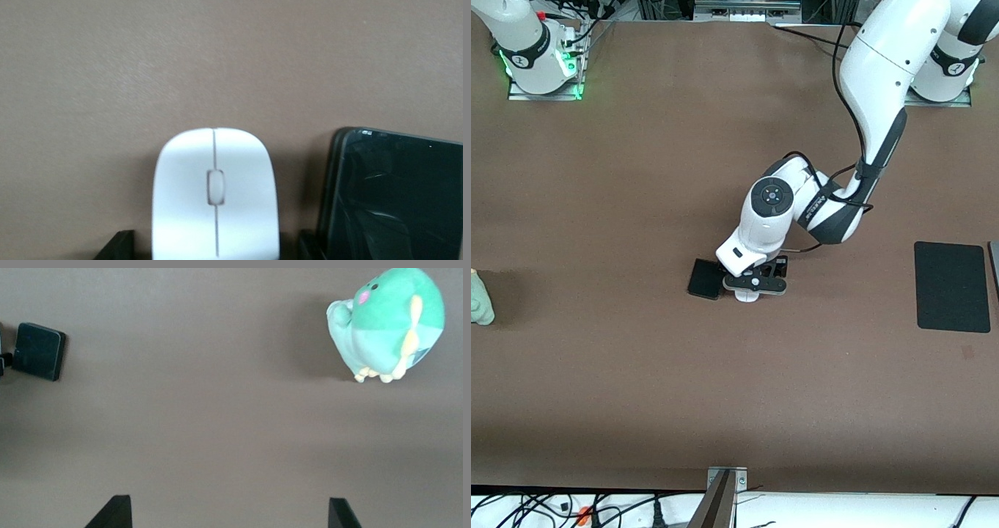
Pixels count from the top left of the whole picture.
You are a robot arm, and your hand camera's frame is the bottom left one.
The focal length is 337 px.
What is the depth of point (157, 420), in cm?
57.9
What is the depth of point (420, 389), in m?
0.556
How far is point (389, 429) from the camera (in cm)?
56.9
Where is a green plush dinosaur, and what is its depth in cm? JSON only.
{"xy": [392, 326], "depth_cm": 37.2}
